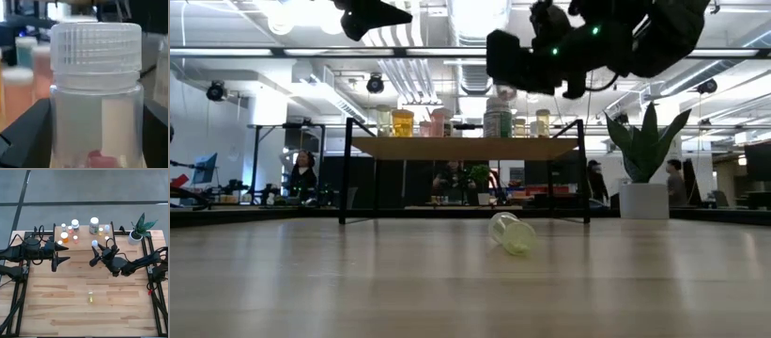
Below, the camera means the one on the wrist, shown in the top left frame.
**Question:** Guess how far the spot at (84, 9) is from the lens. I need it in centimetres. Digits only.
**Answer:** 345.8

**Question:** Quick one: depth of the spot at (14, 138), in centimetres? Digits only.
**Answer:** 7.3

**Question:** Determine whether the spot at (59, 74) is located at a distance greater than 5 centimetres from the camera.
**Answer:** Yes

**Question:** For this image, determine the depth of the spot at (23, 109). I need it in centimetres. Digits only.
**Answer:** 24.4

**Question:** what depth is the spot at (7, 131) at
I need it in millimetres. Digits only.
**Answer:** 78

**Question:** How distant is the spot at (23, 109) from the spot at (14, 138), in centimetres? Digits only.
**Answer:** 17.4

